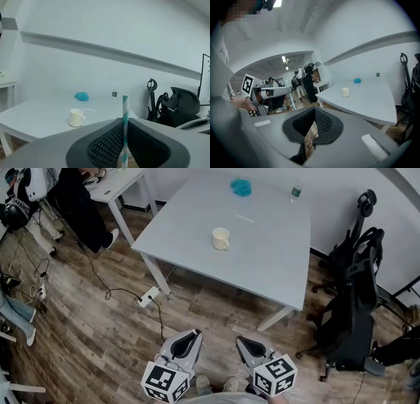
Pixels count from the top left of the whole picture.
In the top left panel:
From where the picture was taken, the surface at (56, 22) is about 1.268 m away.
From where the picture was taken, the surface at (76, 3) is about 1.252 m away.
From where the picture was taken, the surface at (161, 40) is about 1.430 m away.
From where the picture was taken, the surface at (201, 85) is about 1.162 m away.
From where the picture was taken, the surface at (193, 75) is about 1.743 m away.
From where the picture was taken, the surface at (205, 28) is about 1.502 m away.
